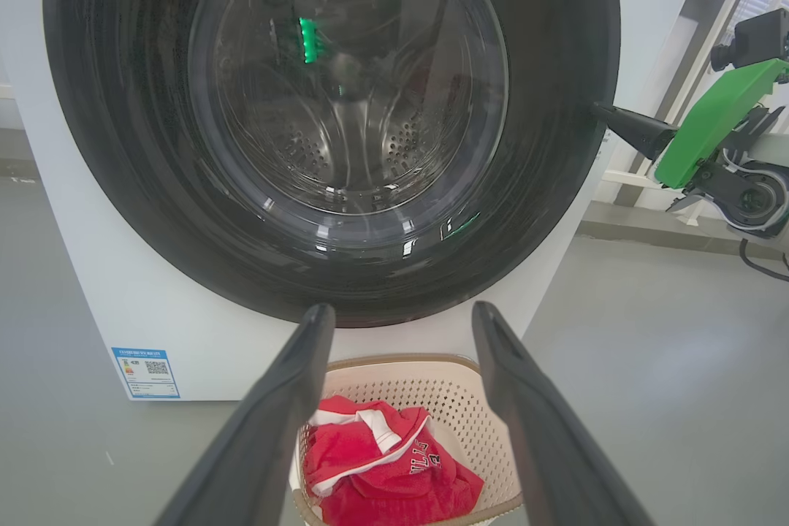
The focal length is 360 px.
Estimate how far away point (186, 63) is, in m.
0.314
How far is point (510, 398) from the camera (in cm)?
7.3
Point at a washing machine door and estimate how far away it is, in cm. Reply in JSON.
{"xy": [117, 145], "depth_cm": 30.9}
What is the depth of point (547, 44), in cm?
30.9
